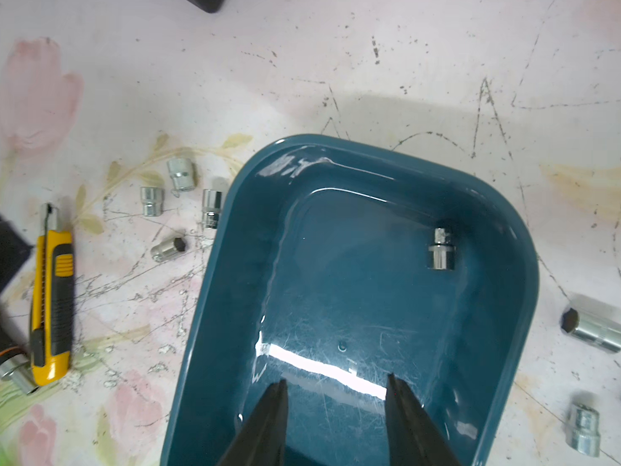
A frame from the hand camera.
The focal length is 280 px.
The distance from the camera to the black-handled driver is 27.2 cm.
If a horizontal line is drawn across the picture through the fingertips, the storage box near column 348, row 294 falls above it.
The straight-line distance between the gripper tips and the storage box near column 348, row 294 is 11.7 cm.
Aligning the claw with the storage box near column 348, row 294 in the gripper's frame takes 1.0 cm right and 4.3 cm down.
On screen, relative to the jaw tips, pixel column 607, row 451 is lower.
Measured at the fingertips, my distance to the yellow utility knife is 30.5 cm.
